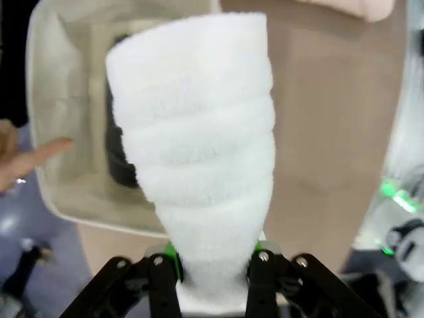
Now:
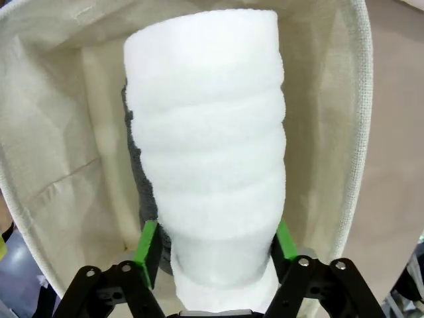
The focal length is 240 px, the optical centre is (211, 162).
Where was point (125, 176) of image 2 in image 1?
[103, 112]
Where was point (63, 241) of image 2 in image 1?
[51, 138]
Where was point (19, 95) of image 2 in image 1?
[49, 42]
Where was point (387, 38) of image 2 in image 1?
[314, 33]
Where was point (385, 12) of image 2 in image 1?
[315, 12]
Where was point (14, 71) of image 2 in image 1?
[49, 28]
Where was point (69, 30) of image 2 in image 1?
[84, 11]
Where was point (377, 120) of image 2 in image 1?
[298, 96]
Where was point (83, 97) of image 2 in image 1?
[86, 54]
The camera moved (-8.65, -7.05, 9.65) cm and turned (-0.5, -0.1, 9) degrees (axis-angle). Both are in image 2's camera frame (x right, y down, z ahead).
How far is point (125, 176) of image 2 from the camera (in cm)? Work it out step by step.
In image 1: (103, 112)
Lens distortion: too large to triangulate
Estimated depth: about 25.4 cm
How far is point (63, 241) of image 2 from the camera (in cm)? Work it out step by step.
In image 1: (51, 138)
Lens distortion: too large to triangulate
Estimated depth: about 17.6 cm
